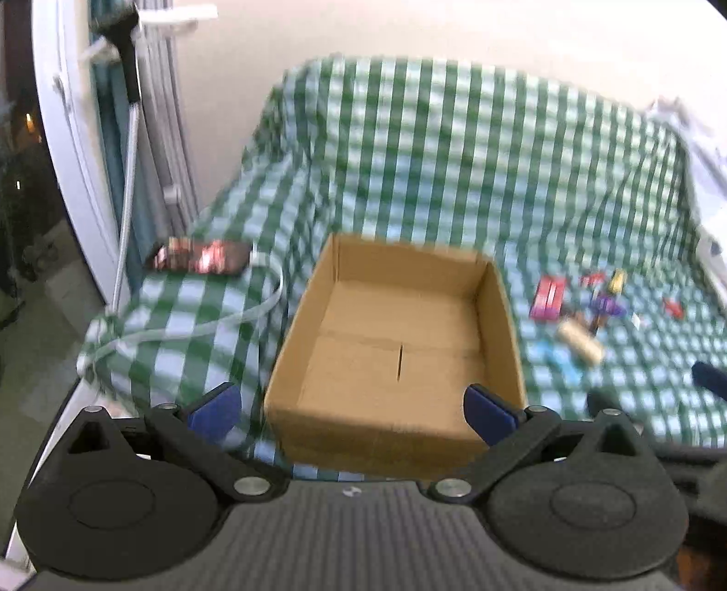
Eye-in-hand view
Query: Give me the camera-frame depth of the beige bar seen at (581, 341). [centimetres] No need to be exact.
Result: 54 cm
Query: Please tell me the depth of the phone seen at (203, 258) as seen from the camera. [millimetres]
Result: 457 mm
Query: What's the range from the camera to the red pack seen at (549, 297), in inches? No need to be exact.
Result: 25 in
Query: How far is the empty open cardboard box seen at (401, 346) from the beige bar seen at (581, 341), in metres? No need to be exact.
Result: 0.35 m
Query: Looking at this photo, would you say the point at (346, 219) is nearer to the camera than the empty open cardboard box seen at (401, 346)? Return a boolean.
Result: False
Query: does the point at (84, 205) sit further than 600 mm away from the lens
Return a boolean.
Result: True
